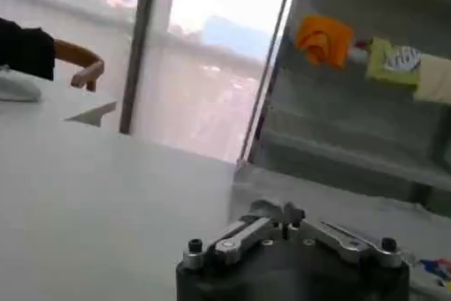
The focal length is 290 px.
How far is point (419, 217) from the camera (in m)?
0.540
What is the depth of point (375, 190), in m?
1.530
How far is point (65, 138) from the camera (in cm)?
43.6
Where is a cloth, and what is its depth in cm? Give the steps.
Pixel: (324, 39)
Opposite edges: (298, 34), (347, 48)
Size in the image = √((347 − 298)² + (48 − 34)²) = 51 px
Actual size ≈ 17.5 cm
Distance = focal length × actual size / size in the image = 290 × 17.5 / 51 = 99.5 cm
